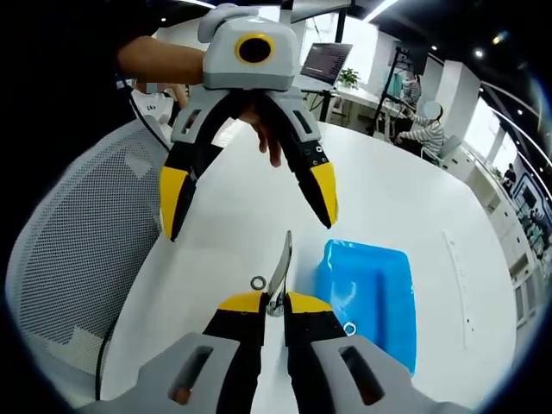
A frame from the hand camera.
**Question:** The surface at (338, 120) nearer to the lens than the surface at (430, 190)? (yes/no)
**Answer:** no

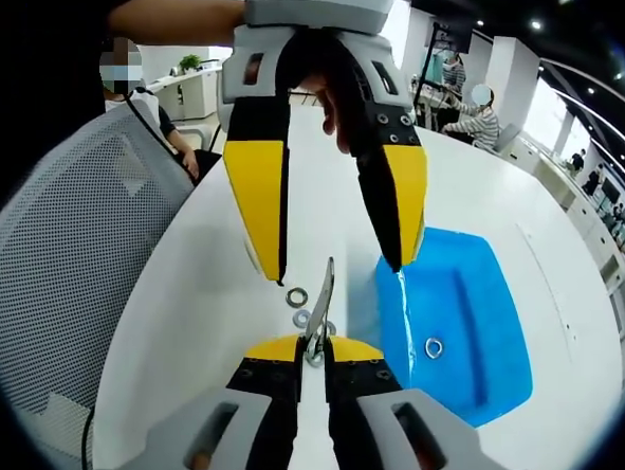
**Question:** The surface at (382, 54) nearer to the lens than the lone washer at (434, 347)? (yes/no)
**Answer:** yes

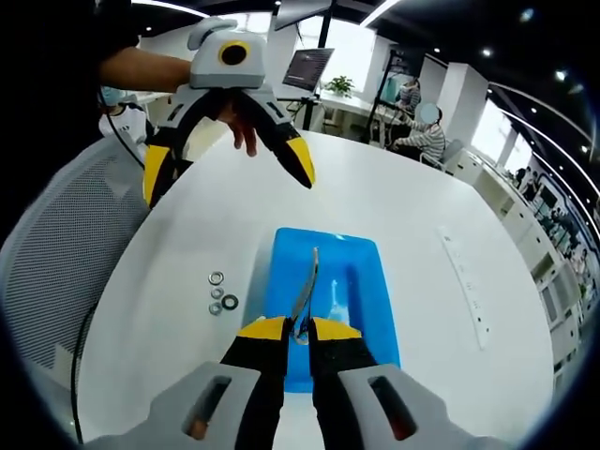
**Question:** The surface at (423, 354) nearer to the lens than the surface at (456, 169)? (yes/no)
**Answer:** yes

